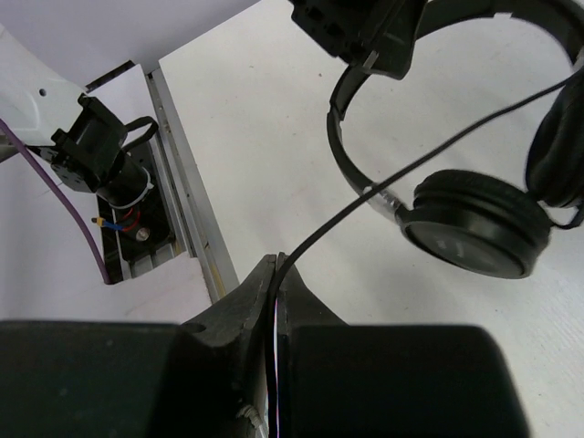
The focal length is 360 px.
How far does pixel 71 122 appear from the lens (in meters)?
0.349

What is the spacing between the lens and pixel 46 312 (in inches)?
17.45

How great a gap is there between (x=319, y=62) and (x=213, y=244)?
29.7 cm

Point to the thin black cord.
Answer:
(414, 164)

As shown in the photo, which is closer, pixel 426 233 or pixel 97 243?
pixel 426 233

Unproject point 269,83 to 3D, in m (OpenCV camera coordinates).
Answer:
(-0.033, -0.204, 0.516)

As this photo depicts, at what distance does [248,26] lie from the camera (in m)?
0.599

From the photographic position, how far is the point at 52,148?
13.69 inches

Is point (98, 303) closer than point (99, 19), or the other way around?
point (98, 303)

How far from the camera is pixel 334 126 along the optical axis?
241mm

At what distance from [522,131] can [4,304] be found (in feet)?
2.172

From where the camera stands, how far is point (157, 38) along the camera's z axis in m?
0.637

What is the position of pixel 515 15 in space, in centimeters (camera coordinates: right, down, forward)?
(14.4, -13.5, 22.8)

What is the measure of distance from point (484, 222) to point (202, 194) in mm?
364

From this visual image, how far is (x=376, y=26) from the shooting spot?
0.185 meters

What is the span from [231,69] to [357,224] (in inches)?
13.70

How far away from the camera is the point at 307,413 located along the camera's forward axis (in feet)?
0.098
